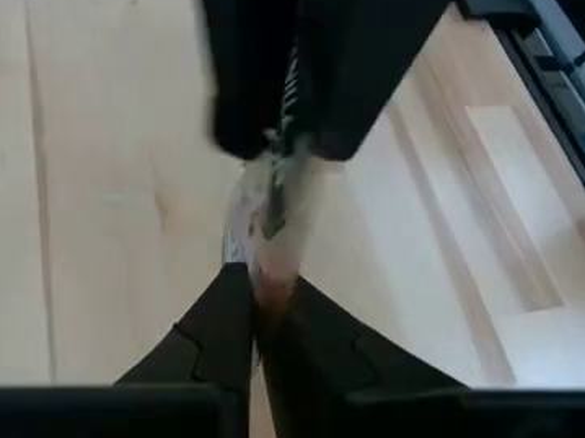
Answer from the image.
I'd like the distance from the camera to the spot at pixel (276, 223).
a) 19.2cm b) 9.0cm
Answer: b) 9.0cm
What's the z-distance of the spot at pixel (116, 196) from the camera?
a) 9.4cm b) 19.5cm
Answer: b) 19.5cm
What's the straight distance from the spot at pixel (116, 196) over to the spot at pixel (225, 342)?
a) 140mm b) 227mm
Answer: a) 140mm
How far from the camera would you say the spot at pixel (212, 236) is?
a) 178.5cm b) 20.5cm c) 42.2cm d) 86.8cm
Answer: b) 20.5cm
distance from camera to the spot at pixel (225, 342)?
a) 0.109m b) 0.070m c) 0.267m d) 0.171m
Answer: b) 0.070m
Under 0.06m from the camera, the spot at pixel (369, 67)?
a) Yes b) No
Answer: b) No
